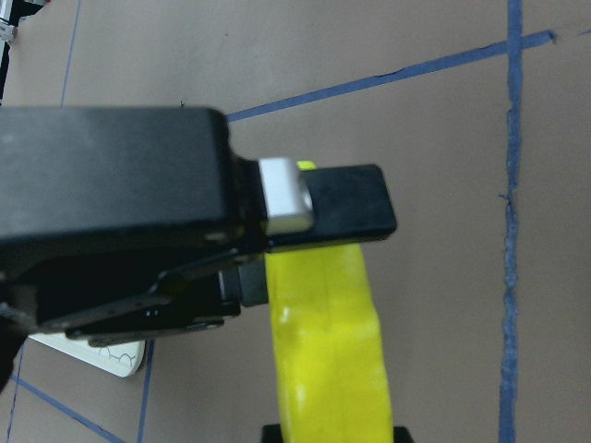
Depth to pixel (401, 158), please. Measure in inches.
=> 13.5in.
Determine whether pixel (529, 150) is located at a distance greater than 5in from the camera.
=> Yes.
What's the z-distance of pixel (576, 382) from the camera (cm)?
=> 24.9cm.
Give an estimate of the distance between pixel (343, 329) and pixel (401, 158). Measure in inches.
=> 9.7in.
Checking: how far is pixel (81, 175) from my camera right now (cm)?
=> 8.5cm.
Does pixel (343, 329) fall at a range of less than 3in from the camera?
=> No.
